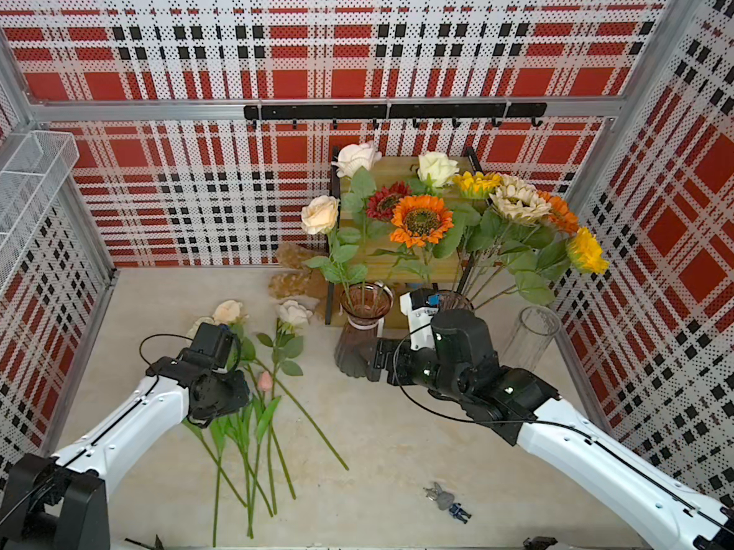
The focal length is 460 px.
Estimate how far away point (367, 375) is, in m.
0.688
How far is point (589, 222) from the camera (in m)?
1.072
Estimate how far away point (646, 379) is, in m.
0.900
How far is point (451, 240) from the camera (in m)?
0.730
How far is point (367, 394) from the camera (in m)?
1.008
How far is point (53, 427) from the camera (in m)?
1.005
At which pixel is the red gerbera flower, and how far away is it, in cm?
(380, 202), 79.0 cm
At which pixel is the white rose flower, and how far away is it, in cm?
(437, 169), 80.1 cm
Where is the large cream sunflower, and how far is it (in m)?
(516, 197), 0.756 m
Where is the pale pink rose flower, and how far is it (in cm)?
(357, 160), 79.6 cm
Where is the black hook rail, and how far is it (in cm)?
(284, 112), 90.2 cm
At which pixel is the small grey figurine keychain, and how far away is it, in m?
(444, 499), 0.835 m
